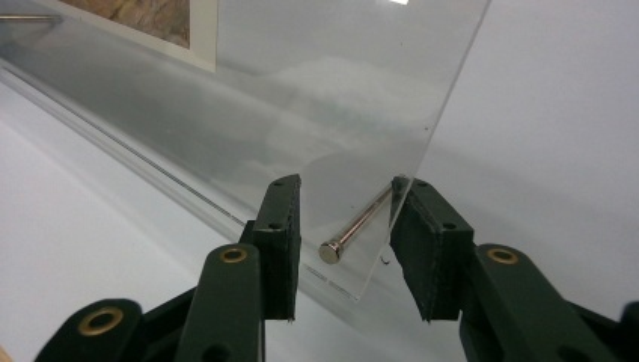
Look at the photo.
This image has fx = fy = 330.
1. For this image, determine the depth of the point at (558, 145).
16.0 cm
2. From where this photo was taken, how far away is the point at (249, 240)?
7.9 cm
3. Looking at this photo, what's the depth of the point at (342, 151)?
17.4 cm
